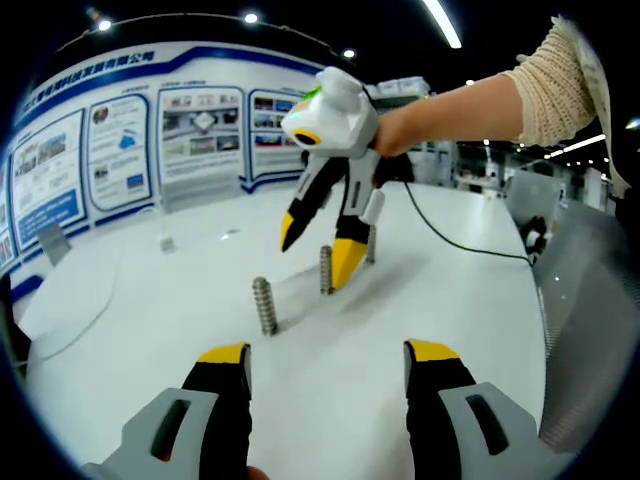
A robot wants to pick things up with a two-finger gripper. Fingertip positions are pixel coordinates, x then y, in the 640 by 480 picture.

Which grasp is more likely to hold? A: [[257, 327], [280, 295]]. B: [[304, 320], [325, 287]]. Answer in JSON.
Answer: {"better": "A", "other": "misses"}

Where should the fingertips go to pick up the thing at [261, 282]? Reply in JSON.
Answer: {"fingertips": [[244, 304], [288, 316]]}

